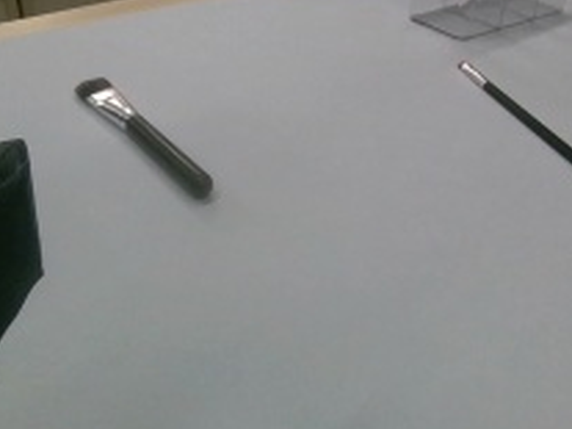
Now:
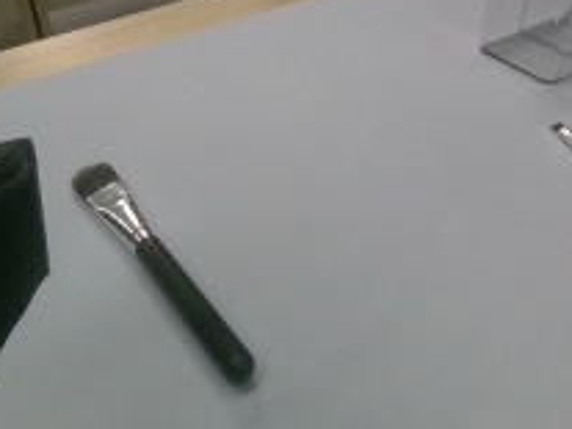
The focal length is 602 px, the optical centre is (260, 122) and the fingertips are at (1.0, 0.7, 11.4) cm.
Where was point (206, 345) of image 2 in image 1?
[175, 174]
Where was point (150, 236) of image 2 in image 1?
[136, 114]
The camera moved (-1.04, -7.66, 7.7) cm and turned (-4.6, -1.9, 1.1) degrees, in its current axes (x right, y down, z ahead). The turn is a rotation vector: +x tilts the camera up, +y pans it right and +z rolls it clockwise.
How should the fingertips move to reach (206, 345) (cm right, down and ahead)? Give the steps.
Match in image 1: (175, 174)
Lens distortion: small
Corrected for the turn = (175, 174) rotated by (4.6, 1.9, -1.1) degrees = (196, 127)
Disparity in y = 127 - 345 = -218 px
Pixels from centre = 127 - 122 = 5 px
Depth = (focal length × move down - pixels from centre × move ahead) / disparity = (602 × (-7.66) - 5 × 7.7) / (-218) = (-4611.32 - 38.5) / (-218) = -4649.82 / (-218) = 21.3 cm
Right of the camera = (x - centre x) × depth / focal length = (206 - 260) × 21.3 / 602 = -1.9 cm
Down from the camera = (y - centre y) × depth / focal length = (345 - 122) × 21.3 / 602 = 7.9 cm
Offset = (right, down, depth) - fingertips = (-1.9, 7.9, 21.3) - (1.0, 0.7, 11.4) = (-2.9, 7.2, 9.9) cm
Between the fingers? no
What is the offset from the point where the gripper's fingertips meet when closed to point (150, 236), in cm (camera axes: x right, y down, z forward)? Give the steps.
Match in image 1: (136, 114)
Lens distortion: small
Corrected for the turn = (136, 114) rotated by (4.6, 1.9, -1.1) degrees = (156, 68)
Disparity in y = 68 - 236 = -168 px
Pixels from centre = 68 - 122 = -54 px
Depth = (focal length × move down - pixels from centre × move ahead) / disparity = (602 × (-7.66) - (-54) × 7.7) / (-168) = (-4611.32 - (-415.8)) / (-168) = -4195.52 / (-168) = 25.0 cm
Right of the camera = (x - centre x) × depth / focal length = (150 - 260) × 25.0 / 602 = -4.6 cm
Down from the camera = (y - centre y) × depth / focal length = (236 - 122) × 25.0 / 602 = 4.7 cm
Offset = (right, down, depth) - fingertips = (-4.6, 4.7, 25.0) - (1.0, 0.7, 11.4) = (-5.6, 4.0, 13.6) cm
Between the fingers? no
